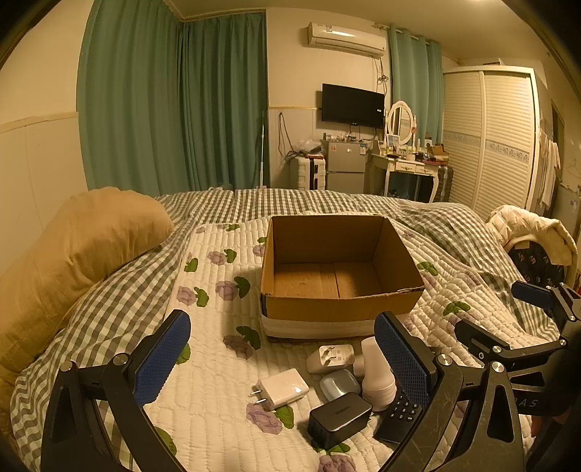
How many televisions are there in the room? There is one television.
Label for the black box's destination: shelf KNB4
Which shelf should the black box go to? The black box should go to shelf KNB4.
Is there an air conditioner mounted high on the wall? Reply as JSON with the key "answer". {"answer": "yes"}
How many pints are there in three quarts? Six pints.
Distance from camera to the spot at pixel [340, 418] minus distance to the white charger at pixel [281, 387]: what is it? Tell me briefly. Roughly -4.6cm.
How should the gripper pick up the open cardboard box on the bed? Grip one of its thin upright walls gently, so the cardboard doesn't get crushed, and lift it slowly while keeping it level.
